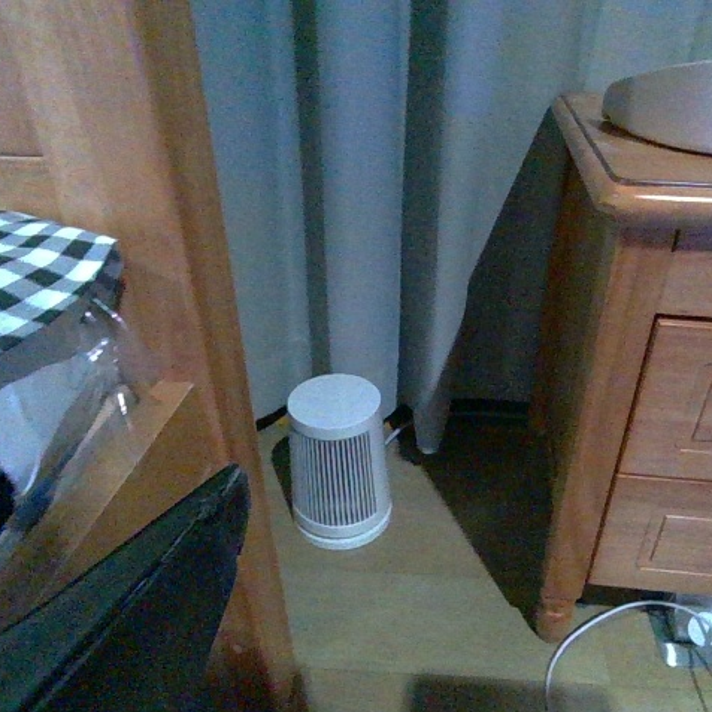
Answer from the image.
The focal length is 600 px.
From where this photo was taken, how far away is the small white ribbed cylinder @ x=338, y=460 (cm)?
72.2
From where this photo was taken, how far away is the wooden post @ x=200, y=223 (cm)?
33.3
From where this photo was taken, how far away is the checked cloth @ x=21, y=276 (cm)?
25.8
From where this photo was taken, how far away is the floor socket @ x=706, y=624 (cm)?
65.0
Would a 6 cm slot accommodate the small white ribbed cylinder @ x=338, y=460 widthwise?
No
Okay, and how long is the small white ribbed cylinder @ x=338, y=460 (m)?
0.228
